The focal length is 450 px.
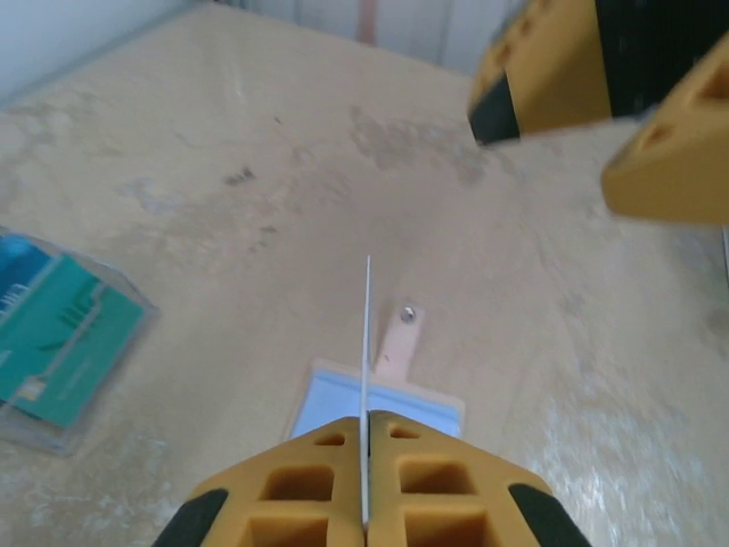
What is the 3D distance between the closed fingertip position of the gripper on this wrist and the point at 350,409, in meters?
0.194

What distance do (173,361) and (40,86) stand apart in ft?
1.318

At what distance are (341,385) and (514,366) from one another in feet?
0.404

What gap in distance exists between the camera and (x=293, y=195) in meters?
0.406

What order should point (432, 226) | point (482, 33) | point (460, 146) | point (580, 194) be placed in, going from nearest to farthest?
1. point (432, 226)
2. point (580, 194)
3. point (460, 146)
4. point (482, 33)

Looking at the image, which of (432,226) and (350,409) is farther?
(432,226)

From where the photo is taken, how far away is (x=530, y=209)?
419mm

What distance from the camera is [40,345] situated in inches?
9.96

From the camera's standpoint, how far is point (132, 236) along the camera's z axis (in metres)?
0.361

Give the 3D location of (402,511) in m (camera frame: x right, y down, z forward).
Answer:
(0.006, 0.031, 0.058)

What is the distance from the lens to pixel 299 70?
0.551 m

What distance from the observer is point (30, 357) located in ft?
0.814

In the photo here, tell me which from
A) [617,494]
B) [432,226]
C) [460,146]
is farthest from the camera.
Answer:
[460,146]

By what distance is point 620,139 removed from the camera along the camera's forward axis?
0.508 metres

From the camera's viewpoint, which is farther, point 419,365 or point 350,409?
point 419,365

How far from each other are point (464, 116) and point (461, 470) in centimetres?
50.0

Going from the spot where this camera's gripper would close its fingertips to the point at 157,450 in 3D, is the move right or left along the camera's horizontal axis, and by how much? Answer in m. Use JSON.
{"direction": "left", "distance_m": 0.120}

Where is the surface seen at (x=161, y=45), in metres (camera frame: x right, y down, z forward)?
(-0.256, -0.291, 0.567)

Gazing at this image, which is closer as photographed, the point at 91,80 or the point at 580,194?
the point at 580,194

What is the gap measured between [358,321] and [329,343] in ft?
0.090

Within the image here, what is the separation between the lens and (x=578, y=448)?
0.915 ft

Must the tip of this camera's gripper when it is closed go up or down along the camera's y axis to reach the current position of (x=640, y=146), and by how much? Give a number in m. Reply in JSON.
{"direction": "up", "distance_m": 0.063}

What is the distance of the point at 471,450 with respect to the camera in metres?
0.074

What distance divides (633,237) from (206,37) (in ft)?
1.857

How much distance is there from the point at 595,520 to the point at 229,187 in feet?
1.214

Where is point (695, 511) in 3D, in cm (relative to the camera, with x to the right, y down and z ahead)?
(19.9, 14.2, 26.1)

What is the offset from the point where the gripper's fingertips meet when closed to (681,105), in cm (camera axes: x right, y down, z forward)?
(7.2, -7.1, 0.5)
